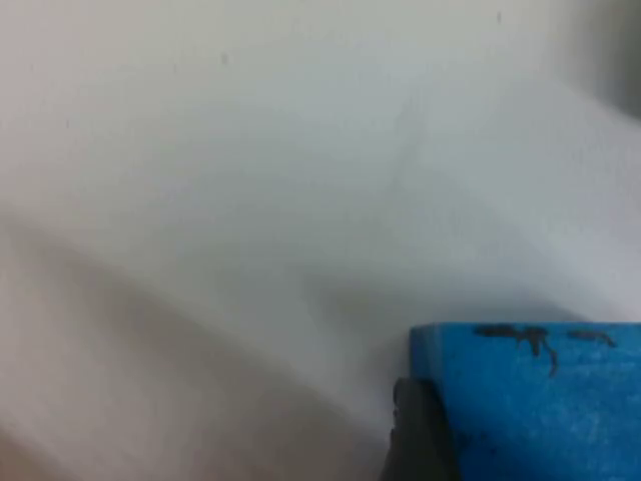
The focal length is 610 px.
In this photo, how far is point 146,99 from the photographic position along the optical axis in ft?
0.53

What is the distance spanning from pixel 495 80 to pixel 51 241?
0.12 m

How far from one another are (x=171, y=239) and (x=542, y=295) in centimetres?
9.5

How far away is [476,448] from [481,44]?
10.5cm

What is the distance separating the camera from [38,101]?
16.2 cm

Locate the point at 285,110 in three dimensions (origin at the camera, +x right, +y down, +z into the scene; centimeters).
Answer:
(-1.0, -3.6, 15.9)

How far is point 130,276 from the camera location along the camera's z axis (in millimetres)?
158

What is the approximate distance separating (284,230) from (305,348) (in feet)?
0.10

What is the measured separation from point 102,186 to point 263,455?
0.262 feet

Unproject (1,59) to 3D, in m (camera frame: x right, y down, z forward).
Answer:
(-0.085, -0.050, 0.163)

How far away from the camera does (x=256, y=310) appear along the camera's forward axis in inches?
6.14

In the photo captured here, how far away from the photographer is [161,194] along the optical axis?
0.521ft

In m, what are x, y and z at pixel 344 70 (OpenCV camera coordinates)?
(0.005, -0.047, 0.159)

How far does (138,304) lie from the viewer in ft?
0.52

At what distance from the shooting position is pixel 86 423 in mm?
156

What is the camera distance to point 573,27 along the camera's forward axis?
15.8 cm

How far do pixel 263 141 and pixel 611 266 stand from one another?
0.304 feet

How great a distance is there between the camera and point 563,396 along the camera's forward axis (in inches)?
3.88
